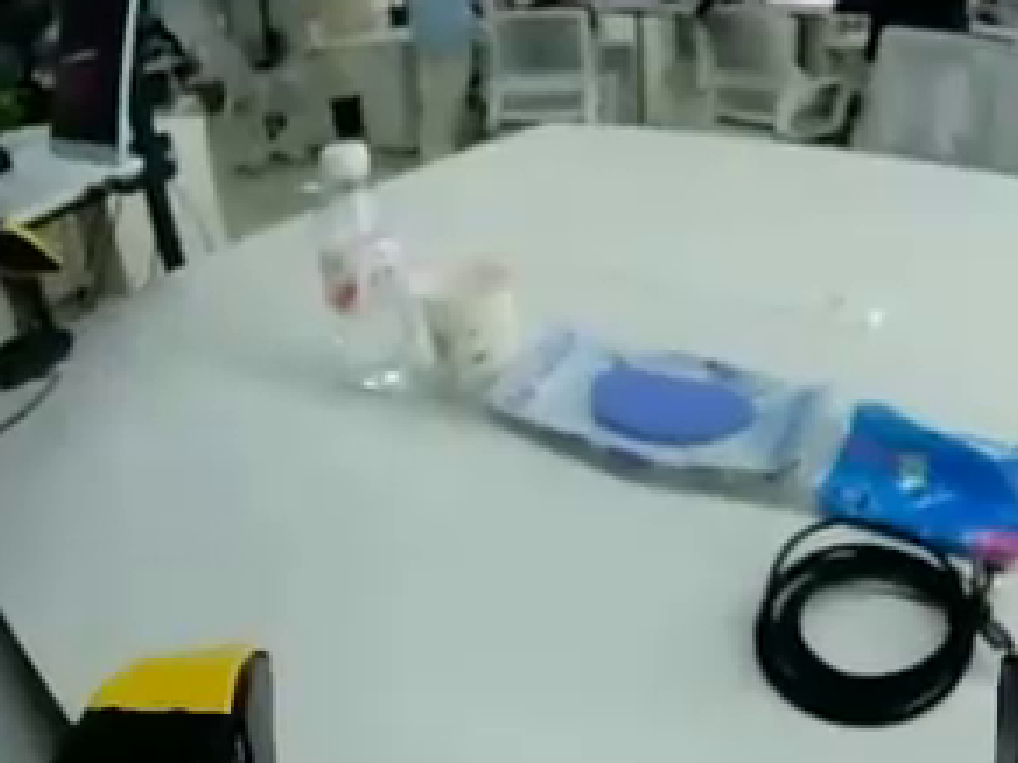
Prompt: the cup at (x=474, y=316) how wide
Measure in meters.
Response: ~0.059 m

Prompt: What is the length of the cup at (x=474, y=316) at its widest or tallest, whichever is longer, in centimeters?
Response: ~9.0 cm

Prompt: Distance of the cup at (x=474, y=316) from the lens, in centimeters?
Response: ~48.1 cm

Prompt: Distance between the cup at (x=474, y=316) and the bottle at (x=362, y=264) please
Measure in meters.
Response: ~0.089 m

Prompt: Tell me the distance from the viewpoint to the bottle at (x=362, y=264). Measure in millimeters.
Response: ~486 mm

